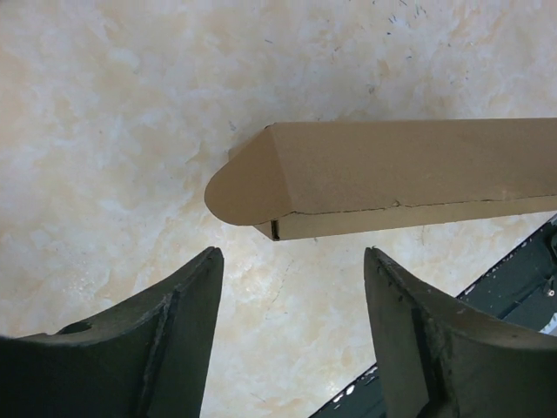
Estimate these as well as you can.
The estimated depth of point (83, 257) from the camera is 0.35 m.
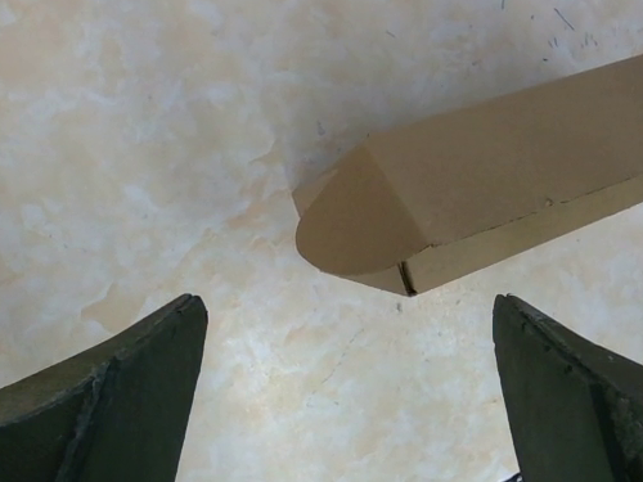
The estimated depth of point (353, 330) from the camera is 0.41 m.
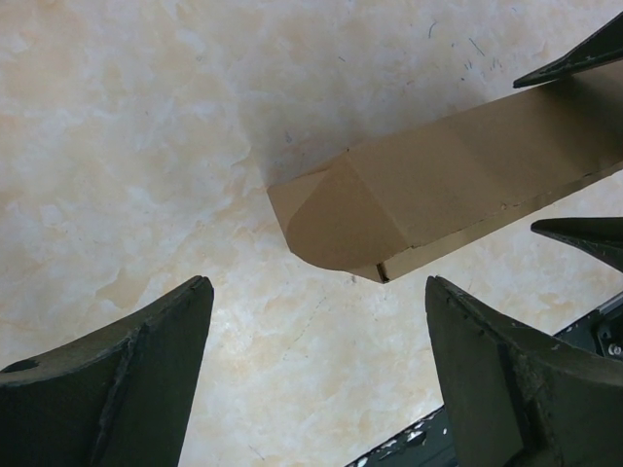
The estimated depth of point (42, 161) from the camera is 0.32 m.
